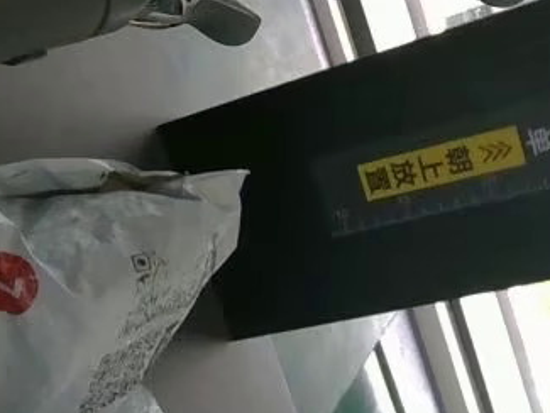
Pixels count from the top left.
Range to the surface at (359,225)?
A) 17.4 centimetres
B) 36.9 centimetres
B
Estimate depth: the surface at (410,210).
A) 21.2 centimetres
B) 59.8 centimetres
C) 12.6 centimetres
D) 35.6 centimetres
D
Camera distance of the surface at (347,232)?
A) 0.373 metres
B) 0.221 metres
A
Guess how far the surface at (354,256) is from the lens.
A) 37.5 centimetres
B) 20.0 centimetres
A
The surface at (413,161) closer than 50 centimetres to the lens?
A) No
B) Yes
B
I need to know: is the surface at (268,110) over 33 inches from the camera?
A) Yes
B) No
B
